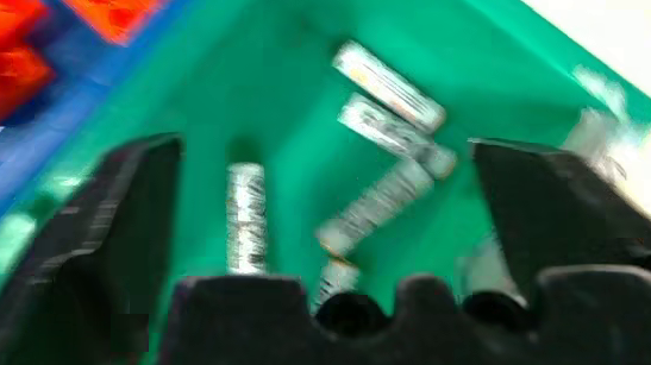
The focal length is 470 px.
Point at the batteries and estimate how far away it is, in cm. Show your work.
Position in the image: (386, 86)
Opposite edges: (338, 50), (439, 125)
Size in the image = sqrt((439 - 338)**2 + (125 - 50)**2) = 126 px
Actual size ~ 5.5 cm
Depth = focal length * actual size / size in the image = 470 * 5.5 / 126 = 20.5 cm
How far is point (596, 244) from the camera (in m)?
0.064
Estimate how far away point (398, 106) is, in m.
0.201
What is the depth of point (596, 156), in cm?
12.9
